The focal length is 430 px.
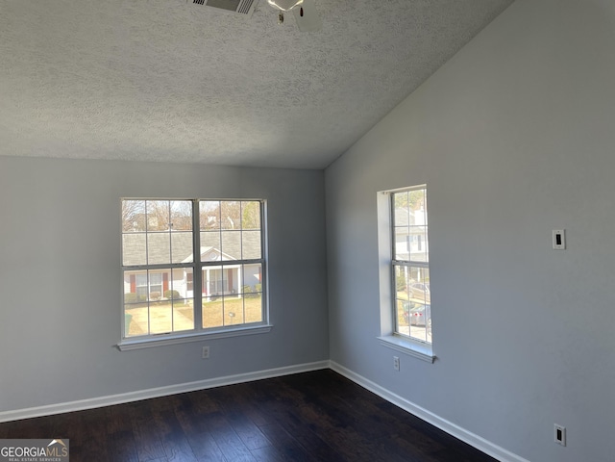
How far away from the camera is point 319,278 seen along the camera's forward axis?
4980mm

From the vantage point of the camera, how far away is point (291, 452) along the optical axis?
3059 millimetres

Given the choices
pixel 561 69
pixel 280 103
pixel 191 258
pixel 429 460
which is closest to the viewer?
pixel 561 69

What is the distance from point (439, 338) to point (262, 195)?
2.38 m

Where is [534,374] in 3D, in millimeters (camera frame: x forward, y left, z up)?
(2619, -1387, -877)

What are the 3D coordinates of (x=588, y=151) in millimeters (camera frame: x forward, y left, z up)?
(2309, -1512, 426)

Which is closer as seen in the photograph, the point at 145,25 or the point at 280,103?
the point at 145,25

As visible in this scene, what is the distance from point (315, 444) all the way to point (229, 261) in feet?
6.87

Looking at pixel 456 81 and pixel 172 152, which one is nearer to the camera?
pixel 456 81

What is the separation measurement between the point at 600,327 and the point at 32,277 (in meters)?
4.22

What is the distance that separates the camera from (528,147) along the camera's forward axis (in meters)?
2.64

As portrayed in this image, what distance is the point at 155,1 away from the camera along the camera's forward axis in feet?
7.59

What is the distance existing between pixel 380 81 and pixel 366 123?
674mm

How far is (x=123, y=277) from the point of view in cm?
415

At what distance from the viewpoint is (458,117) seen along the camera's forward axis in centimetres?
314

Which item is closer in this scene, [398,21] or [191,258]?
[398,21]

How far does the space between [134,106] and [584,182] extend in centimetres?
303

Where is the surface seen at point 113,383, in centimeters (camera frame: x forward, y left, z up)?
(400, 180, -142)

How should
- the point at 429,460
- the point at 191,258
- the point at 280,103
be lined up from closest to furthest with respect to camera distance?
1. the point at 429,460
2. the point at 280,103
3. the point at 191,258

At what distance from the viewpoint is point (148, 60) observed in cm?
275

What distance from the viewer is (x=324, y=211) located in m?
5.03

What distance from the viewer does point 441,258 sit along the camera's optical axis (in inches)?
131

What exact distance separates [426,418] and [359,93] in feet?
8.80
